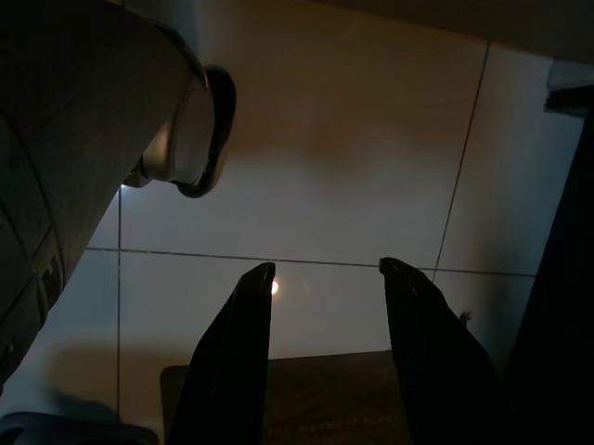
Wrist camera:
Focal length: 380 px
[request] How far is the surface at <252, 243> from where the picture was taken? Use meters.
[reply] ~0.611 m
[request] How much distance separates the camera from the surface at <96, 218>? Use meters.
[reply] ~0.137 m
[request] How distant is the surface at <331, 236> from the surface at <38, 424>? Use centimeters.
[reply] ~59.4 cm
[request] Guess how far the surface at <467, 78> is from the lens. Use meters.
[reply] ~0.590 m
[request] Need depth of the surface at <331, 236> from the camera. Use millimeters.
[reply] ~630 mm
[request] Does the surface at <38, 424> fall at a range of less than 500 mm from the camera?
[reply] no
